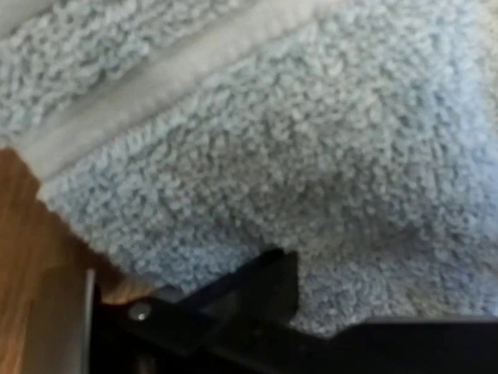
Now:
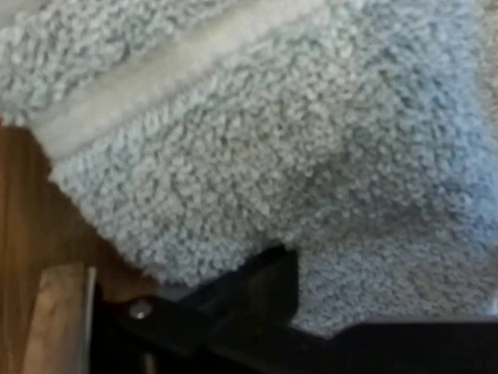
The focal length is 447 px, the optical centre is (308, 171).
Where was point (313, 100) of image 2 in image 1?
moved
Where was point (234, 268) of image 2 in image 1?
moved
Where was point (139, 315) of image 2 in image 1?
on the gripper
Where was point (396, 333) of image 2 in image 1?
on the gripper
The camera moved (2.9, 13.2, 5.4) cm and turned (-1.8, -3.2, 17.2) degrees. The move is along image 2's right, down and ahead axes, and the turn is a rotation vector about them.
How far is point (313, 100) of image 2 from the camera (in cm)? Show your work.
Match in image 1: it moved, so can't triangulate
Depth by eye ≈ 10.4 cm
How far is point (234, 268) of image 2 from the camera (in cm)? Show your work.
Match in image 1: it moved, so can't triangulate
Depth by eye ≈ 11.7 cm
